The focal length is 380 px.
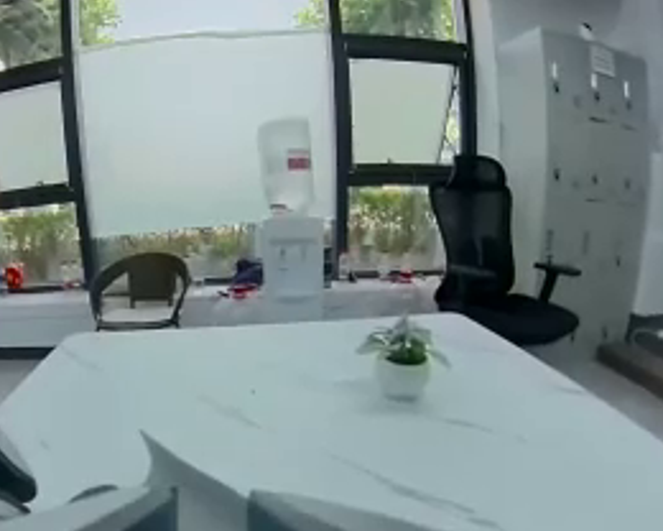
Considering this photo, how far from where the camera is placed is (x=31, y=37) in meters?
1.844

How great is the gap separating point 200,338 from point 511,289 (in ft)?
6.646

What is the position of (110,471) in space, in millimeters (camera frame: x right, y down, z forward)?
(-176, 173, 255)

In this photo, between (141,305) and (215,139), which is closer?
(141,305)

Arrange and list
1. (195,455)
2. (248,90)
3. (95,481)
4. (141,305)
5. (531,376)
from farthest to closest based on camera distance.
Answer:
(248,90), (141,305), (531,376), (195,455), (95,481)

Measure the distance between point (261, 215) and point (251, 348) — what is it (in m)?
2.001

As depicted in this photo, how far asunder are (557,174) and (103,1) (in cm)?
285.7

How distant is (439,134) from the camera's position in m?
2.711

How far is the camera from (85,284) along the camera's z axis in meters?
2.164

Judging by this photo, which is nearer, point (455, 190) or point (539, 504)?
point (539, 504)

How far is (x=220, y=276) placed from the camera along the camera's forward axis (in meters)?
2.485

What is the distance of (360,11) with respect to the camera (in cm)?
239.3

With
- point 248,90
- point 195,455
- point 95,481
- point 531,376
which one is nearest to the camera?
point 95,481

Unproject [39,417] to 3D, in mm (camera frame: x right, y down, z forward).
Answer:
(-300, 160, 305)

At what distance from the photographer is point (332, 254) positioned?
2.558 m

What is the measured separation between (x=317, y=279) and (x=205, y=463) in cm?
171.1

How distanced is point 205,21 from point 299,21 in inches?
23.33

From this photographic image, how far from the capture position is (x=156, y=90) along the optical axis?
2.134m

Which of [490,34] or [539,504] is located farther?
[490,34]

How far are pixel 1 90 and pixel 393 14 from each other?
2.667 meters

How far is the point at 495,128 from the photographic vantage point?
2.422m

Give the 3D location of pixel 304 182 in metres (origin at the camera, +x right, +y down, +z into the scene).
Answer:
(-0.126, -0.420, 1.951)

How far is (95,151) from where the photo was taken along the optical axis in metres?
2.091
